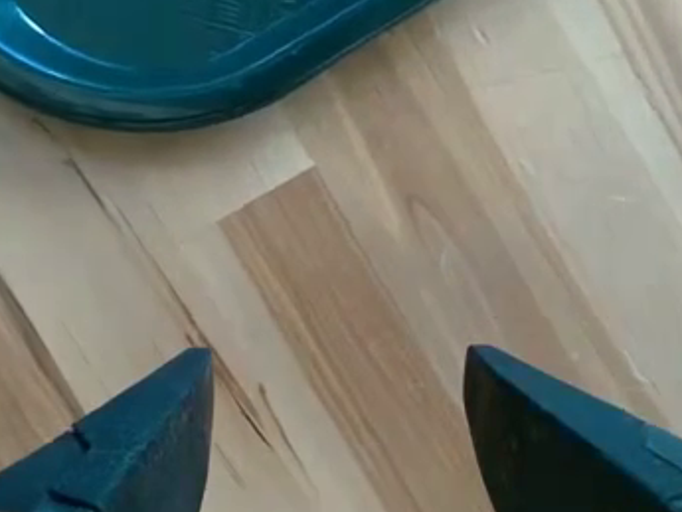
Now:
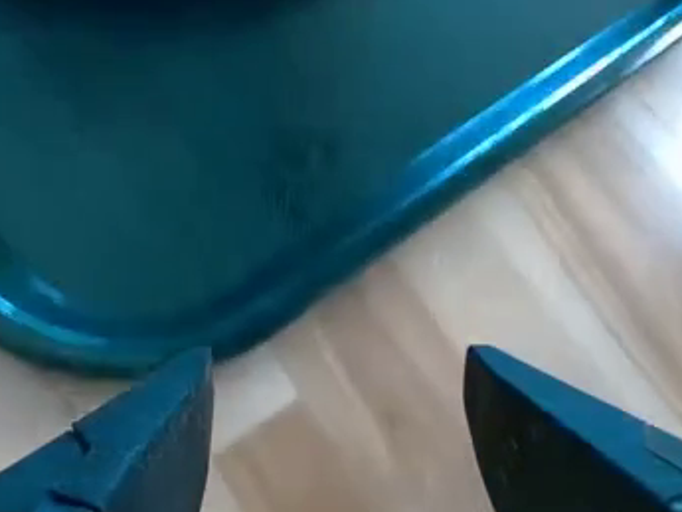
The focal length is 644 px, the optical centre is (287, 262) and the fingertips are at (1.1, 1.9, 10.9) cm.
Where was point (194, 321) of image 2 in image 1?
[200, 73]
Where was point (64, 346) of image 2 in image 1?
[63, 98]
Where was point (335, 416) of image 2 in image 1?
[347, 187]
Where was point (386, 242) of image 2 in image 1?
out of view
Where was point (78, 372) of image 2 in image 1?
[81, 122]
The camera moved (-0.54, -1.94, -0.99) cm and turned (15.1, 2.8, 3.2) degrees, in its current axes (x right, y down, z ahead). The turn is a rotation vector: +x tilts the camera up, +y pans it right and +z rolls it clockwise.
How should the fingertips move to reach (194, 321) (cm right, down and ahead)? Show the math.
In image 1: (200, 73)
Lens distortion: small
Corrected for the turn = (200, 73) rotated by (-15.1, -2.8, -3.2) degrees = (166, 253)
Shift in y = 253 - 321 = -68 px
Pixels from centre = 253 - 262 = -9 px
Depth = (focal length * move down - pixels from centre * move ahead) / shift = (644 * (-1.94) - (-9) * (-0.99)) / (-68) = (-1249.36 - 8.91) / (-68) = -1258.27 / (-68) = 18.5 cm
Right of the camera = (x - centre x) * depth / focal length = (194 - 287) * 18.5 / 644 = -2.7 cm
Down from the camera = (y - centre y) * depth / focal length = (321 - 262) * 18.5 / 644 = 1.7 cm
Offset = (right, down, depth) - fingertips = (-2.7, 1.7, 18.5) - (1.1, 1.9, 10.9) = (-3.8, -0.2, 7.6) cm
Would the fingertips close on that exact spot? no
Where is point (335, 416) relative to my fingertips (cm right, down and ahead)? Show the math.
In image 1: (347, 187)
Lens distortion: small
Corrected for the turn = (347, 187) rotated by (-15.1, -2.8, -3.2) degrees = (316, 355)
Shift in y = 355 - 416 = -61 px
Pixels from centre = 355 - 262 = 93 px
Depth = (focal length * move down - pixels from centre * move ahead) / shift = (644 * (-1.94) - 93 * (-0.99)) / (-61) = (-1249.36 - (-92.07)) / (-61) = -1157.29 / (-61) = 19.0 cm
Right of the camera = (x - centre x) * depth / focal length = (335 - 287) * 19.0 / 644 = 1.4 cm
Down from the camera = (y - centre y) * depth / focal length = (416 - 262) * 19.0 / 644 = 4.5 cm
Offset = (right, down, depth) - fingertips = (1.4, 4.5, 19.0) - (1.1, 1.9, 10.9) = (0.3, 2.6, 8.1) cm
Would the fingertips close on that exact spot? no
